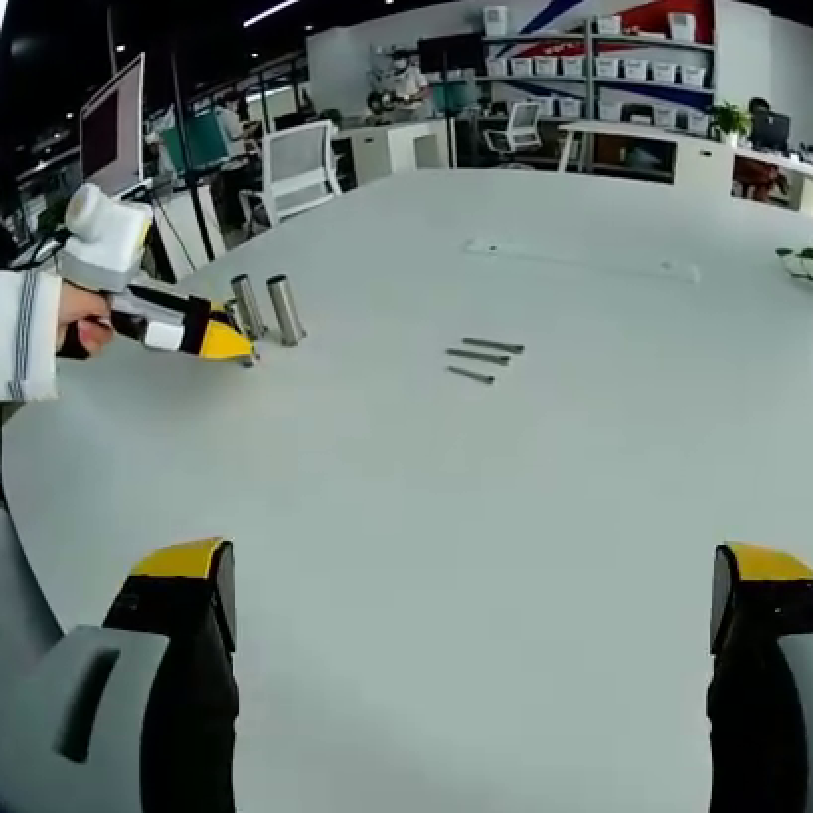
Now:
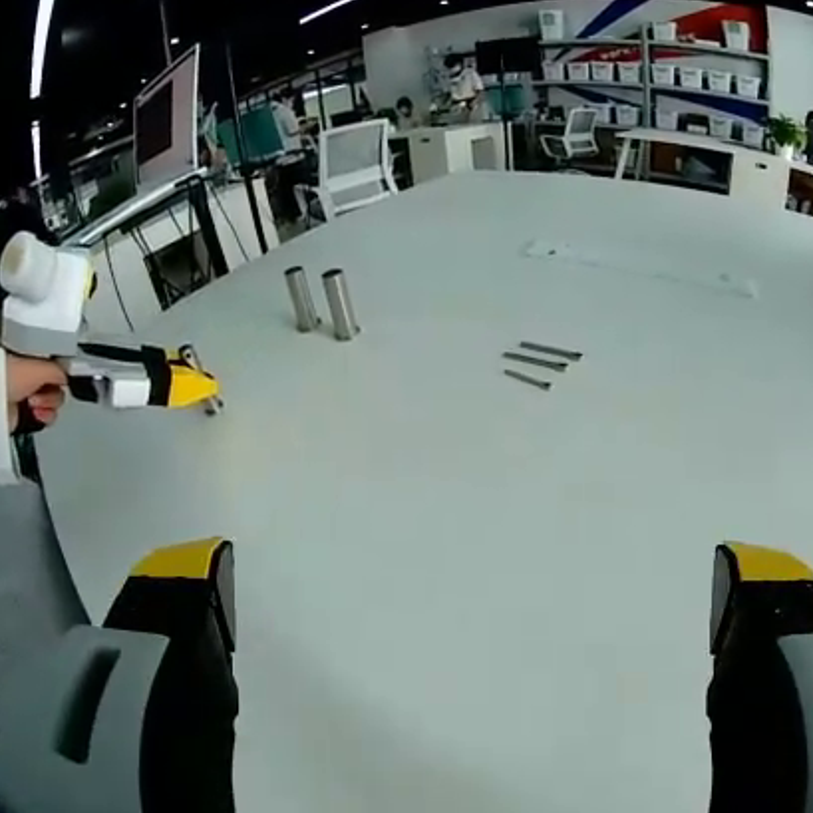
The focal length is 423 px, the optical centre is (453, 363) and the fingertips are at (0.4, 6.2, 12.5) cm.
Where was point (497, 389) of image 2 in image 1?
[444, 387]
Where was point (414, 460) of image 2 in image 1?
[366, 459]
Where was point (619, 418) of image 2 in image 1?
[564, 408]
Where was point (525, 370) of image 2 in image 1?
[468, 365]
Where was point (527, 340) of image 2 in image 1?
[470, 336]
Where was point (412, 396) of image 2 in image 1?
[360, 397]
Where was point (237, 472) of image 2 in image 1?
[197, 480]
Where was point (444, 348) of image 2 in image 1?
[389, 349]
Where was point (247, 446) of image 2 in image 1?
[204, 454]
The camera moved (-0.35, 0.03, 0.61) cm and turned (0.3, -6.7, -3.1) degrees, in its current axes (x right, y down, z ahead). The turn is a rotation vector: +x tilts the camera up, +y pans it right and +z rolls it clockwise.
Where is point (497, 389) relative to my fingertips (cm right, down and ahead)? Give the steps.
Same point in image 1: (444, 387)
Lens distortion: small
Without the rotation = (444, 387) rotated by (-0.3, 6.7, 3.1) degrees = (492, 390)
Shift in x = 492 - 497 = -5 px, too small to triangulate
Depth ≈ 30.2 cm
Right of the camera = (x - centre x) · depth / focal length = (497 - 453) · 30.2 / 423 = 3.1 cm
Down from the camera = (y - centre y) · depth / focal length = (389 - 363) · 30.2 / 423 = 1.9 cm
Offset = (right, down, depth) - fingertips = (3.1, 1.9, 30.2) - (0.4, 6.2, 12.5) = (2.7, -4.3, 17.7) cm
Between the fingers? no
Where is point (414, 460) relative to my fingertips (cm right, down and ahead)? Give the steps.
Same point in image 1: (366, 459)
Lens distortion: small
Without the rotation = (366, 459) rotated by (-0.3, 6.7, 3.1) degrees = (411, 456)
Shift in y = 456 - 460 = -4 px, too small to triangulate
Depth ≈ 25.4 cm
Right of the camera = (x - centre x) · depth / focal length = (414 - 453) · 25.4 / 423 = -2.3 cm
Down from the camera = (y - centre y) · depth / focal length = (460 - 363) · 25.4 / 423 = 5.8 cm
Offset = (right, down, depth) - fingertips = (-2.3, 5.8, 25.4) - (0.4, 6.2, 12.5) = (-2.7, -0.4, 12.9) cm
Between the fingers? no
